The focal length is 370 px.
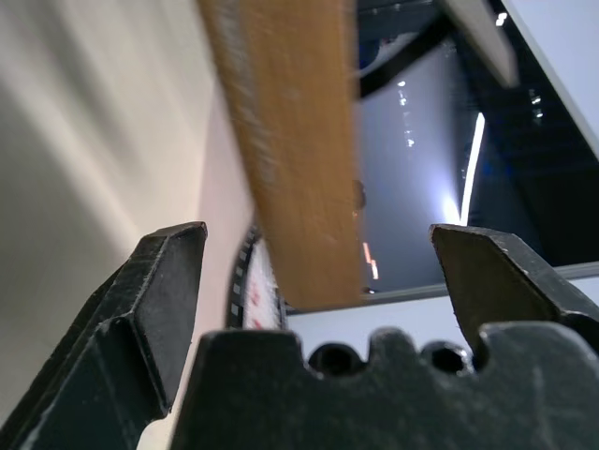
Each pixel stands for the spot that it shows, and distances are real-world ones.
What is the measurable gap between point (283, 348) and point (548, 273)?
53mm

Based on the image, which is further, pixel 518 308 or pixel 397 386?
pixel 518 308

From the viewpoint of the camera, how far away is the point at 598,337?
60 millimetres

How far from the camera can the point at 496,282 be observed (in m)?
0.08

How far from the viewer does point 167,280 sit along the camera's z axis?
7.4 centimetres

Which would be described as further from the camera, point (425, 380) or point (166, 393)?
point (166, 393)

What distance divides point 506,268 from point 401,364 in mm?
37

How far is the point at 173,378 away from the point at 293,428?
0.145 feet

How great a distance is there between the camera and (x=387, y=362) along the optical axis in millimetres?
49

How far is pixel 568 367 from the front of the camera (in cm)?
4.6

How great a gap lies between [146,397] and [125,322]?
18 mm

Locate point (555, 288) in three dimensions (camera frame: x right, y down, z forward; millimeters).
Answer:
(46, 11, 64)

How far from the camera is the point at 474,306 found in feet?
0.29

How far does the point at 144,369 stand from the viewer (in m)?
0.07

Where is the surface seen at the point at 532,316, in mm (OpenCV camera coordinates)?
(42, 16, 65)

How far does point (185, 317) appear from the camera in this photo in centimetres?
8.7

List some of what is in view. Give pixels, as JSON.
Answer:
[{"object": "wooden rail", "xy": [295, 159]}]

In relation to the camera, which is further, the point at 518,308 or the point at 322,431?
the point at 518,308
